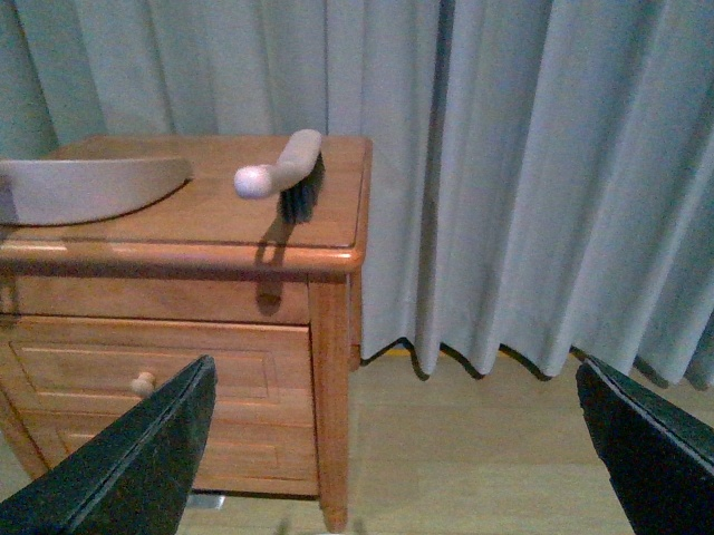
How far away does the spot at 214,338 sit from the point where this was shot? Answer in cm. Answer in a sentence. I'd estimate 46.4 cm.
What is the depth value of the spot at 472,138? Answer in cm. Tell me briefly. Close to 74.7 cm.
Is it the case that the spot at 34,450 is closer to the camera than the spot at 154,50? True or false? True.
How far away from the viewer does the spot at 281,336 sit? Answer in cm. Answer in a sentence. It's about 46.1 cm away.
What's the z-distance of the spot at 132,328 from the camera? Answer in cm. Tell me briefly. Roughly 45.9 cm from the viewpoint.
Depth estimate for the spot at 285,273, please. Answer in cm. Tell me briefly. Looks like 42.0 cm.
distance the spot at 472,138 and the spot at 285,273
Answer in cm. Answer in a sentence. It's about 47.8 cm.
